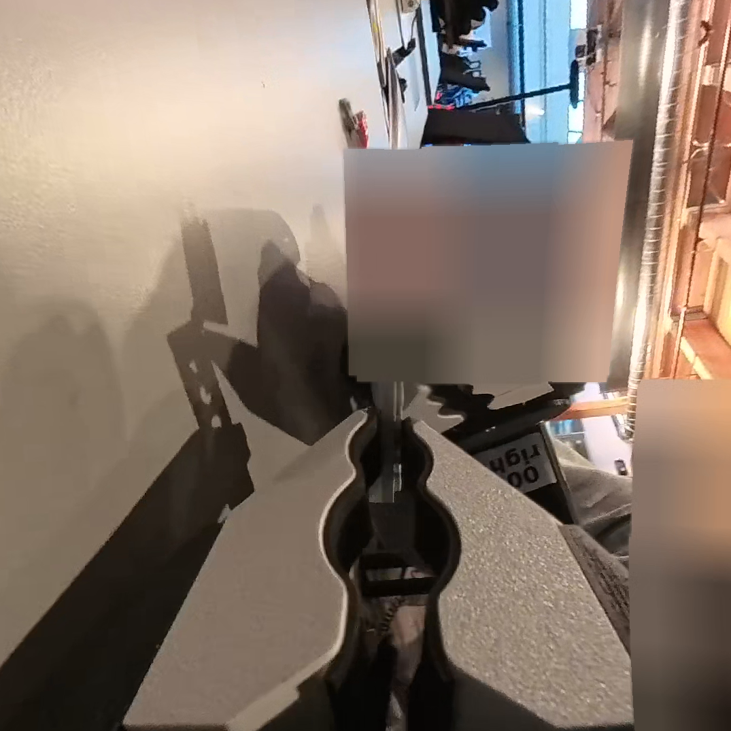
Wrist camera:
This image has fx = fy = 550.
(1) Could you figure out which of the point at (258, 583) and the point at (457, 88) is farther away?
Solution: The point at (457, 88).
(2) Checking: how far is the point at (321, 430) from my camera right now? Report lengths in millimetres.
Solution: Approximately 228 mm.
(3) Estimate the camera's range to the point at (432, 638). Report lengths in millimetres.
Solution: Approximately 69 mm.
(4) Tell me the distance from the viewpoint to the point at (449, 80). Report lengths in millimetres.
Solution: Approximately 4393 mm.
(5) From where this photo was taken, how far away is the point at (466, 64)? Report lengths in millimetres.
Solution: Approximately 4760 mm.
